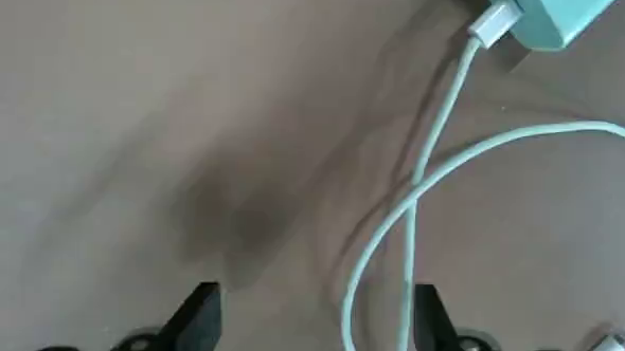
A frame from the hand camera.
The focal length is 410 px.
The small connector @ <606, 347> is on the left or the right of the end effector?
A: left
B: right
B

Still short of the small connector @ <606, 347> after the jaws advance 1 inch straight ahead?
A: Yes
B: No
A

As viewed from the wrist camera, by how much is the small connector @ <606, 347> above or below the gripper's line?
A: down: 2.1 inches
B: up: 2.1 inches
A

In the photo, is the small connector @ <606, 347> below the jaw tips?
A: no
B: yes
B

